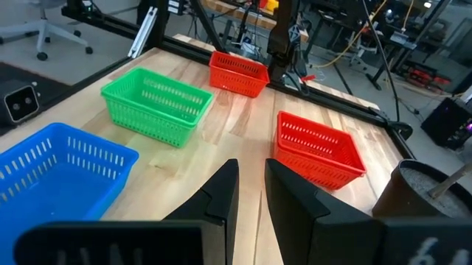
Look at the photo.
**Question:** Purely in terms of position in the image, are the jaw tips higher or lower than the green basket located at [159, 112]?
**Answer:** lower

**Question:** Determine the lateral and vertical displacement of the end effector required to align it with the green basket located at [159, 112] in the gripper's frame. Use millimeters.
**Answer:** 120 left, 41 down

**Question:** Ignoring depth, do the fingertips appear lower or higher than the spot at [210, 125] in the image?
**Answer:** lower

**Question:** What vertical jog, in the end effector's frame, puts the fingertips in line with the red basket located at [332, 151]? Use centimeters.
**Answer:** 15.1 down

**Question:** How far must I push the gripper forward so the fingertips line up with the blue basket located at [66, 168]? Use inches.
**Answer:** 6.8

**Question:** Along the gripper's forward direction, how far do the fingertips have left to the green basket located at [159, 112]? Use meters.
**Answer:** 0.247

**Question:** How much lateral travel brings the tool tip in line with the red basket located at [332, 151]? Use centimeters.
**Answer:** 19.0 right

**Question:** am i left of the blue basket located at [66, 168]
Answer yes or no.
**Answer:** no

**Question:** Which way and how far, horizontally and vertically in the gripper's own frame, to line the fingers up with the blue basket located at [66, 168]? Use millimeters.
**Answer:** 223 left, 93 down

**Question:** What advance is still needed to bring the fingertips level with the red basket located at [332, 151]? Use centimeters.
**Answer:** 35.2

